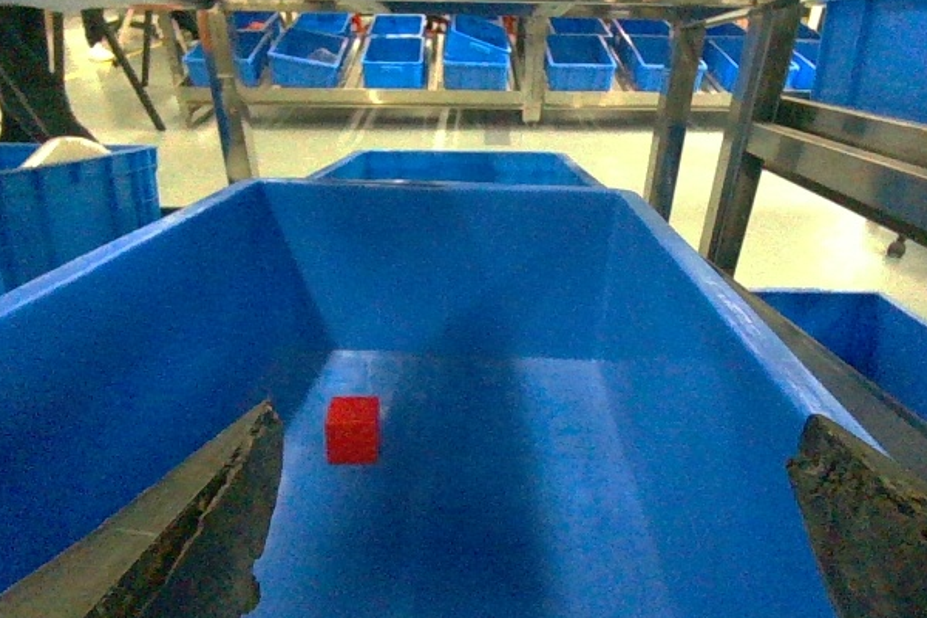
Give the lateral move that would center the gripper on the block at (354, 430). The side offset from the fingertips to the block at (354, 430) works out to 10.4 centimeters to the left.
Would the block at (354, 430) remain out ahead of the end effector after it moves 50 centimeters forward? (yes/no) no
